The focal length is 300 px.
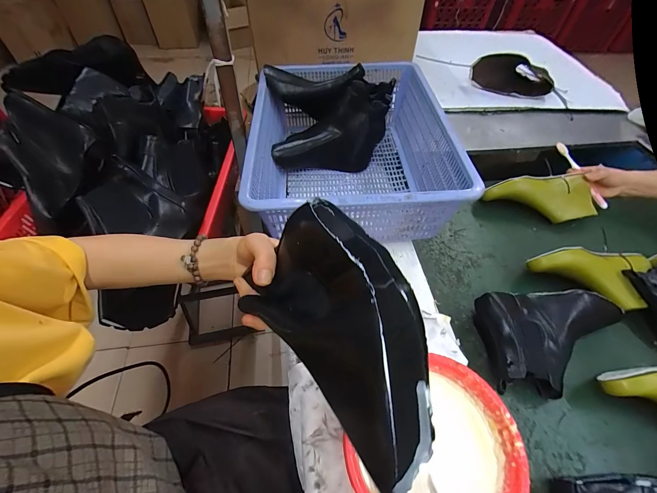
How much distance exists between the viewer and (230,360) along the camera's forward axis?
1199mm

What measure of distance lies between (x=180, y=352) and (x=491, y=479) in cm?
115.0

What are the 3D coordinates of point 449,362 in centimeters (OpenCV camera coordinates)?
(15.4, 14.8, 38.5)

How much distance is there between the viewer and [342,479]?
0.367 metres

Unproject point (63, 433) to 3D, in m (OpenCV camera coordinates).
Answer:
(-0.178, 0.125, 0.202)

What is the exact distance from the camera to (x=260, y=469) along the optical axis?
1.408 ft

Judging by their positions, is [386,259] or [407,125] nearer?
[386,259]

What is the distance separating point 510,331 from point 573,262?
0.209m

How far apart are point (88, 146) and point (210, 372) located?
94.1 cm

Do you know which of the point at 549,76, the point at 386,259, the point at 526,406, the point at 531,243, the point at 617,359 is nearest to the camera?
the point at 386,259

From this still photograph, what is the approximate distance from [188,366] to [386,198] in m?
1.098

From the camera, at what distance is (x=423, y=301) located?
502mm

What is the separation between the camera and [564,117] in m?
0.907

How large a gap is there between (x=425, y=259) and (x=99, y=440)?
1.811 ft

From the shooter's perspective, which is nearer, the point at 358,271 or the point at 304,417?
the point at 358,271

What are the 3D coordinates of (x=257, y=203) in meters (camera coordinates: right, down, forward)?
(-0.104, -0.063, 0.439)

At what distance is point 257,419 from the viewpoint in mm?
461

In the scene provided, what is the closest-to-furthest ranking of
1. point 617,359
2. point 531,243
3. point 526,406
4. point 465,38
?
point 526,406, point 617,359, point 531,243, point 465,38

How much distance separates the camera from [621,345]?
526 mm

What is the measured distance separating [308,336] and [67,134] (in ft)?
1.779

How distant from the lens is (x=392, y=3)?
74.6 cm

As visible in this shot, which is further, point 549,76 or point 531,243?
point 549,76

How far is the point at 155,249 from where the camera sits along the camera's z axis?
372mm
